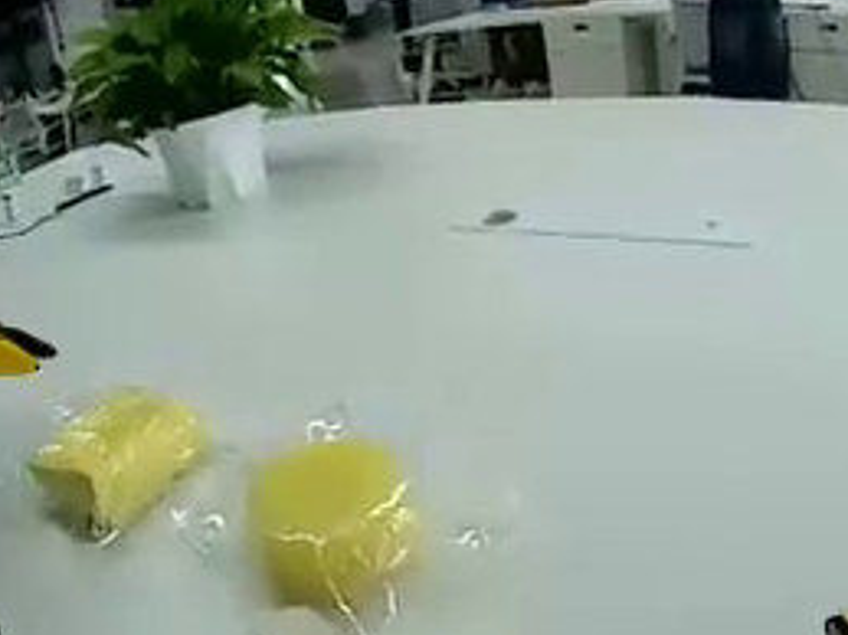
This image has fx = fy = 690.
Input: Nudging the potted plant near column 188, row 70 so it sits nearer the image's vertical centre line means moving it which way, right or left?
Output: right
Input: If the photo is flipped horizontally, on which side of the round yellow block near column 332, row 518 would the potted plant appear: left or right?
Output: right
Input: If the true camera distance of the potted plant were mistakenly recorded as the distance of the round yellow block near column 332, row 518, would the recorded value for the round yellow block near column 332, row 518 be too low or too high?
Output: too high
